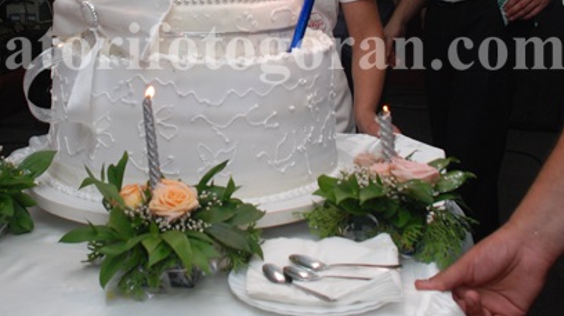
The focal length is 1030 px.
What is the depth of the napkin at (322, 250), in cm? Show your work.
Opposite edges: (244, 276), (399, 272)
Actual size ≈ 22.4 cm
Size in pixels = sqrt((399 - 244)^2 + (276 - 272)^2) = 155 px
Depth = focal length * actual size / size in pixels = 1030 * 22.4 / 155 = 148.9 cm
